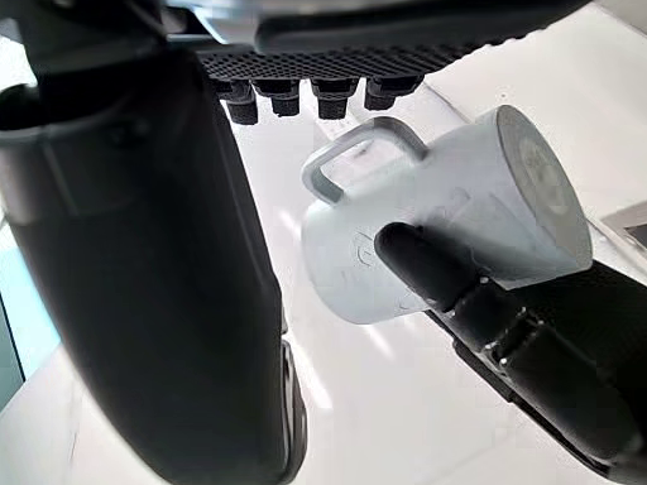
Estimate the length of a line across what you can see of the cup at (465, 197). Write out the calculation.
True size ≈ 12.4 cm
Edge pixels: (302, 237), (564, 174)
Size in the image = √((564 − 302)² + (237 − 174)²) = 269 px
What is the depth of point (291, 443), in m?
0.08
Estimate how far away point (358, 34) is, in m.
0.05
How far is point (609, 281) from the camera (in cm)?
16.3
